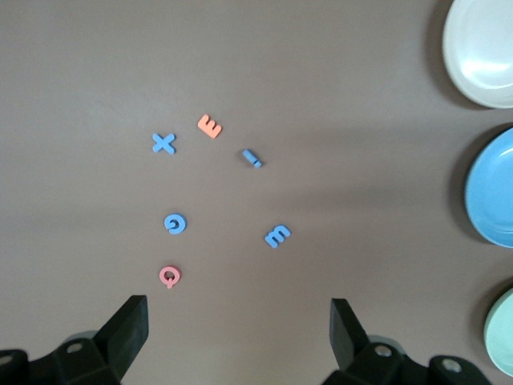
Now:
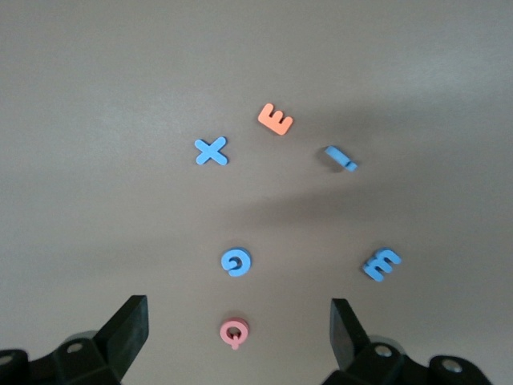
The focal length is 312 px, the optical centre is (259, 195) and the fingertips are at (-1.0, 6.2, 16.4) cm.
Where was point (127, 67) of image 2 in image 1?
[110, 78]
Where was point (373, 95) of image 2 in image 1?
[278, 118]
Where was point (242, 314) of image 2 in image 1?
[177, 263]
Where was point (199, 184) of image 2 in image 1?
[154, 166]
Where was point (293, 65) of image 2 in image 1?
[225, 91]
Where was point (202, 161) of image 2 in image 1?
[157, 150]
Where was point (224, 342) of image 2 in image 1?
[162, 282]
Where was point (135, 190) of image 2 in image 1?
[107, 165]
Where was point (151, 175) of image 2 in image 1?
[119, 155]
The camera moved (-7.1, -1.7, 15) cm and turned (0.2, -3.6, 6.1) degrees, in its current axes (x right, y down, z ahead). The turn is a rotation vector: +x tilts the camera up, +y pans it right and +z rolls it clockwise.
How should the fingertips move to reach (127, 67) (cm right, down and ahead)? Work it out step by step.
In image 1: (110, 78)
Lens distortion: small
Corrected for the turn = (110, 78) rotated by (-0.2, 3.6, -6.1) degrees = (122, 98)
Parallax in y = 98 - 67 = 31 px
Pixels from centre = 98 - 195 = -97 px
Depth = (focal length × move down - pixels from centre × move ahead) / parallax = (312 × (-1.7) - (-97) × 15) / 31 = (-530.4 - (-1455)) / 31 = 924.6 / 31 = 29.8 cm
Right of the camera ≈ -12.7 cm
Down from the camera ≈ -12.4 cm
From the fingertips = (right, down, depth) - fingertips = (-12.7, -12.4, 29.8) - (-1.0, 6.2, 16.4) = (-11.7, -18.6, 13.4) cm
Between the fingers? no
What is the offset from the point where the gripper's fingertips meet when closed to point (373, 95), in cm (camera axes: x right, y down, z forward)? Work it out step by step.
In image 1: (278, 118)
Lens distortion: small
Corrected for the turn = (278, 118) rotated by (-0.2, 3.6, -6.1) degrees = (289, 116)
Parallax in x = 289 - 373 = -84 px
Pixels from centre = 289 - 259 = 30 px
Depth = (focal length × move right - pixels from centre × move ahead) / parallax = (312 × (-7.1) - 30 × 15) / (-84) = (-2215.2 - 450) / (-84) = -2665.2 / (-84) = 31.7 cm
Right of the camera ≈ 11.8 cm
Down from the camera ≈ -10.3 cm
From the fingertips = (right, down, depth) - fingertips = (11.8, -10.3, 31.7) - (-1.0, 6.2, 16.4) = (12.8, -16.5, 15.3) cm
Between the fingers? no
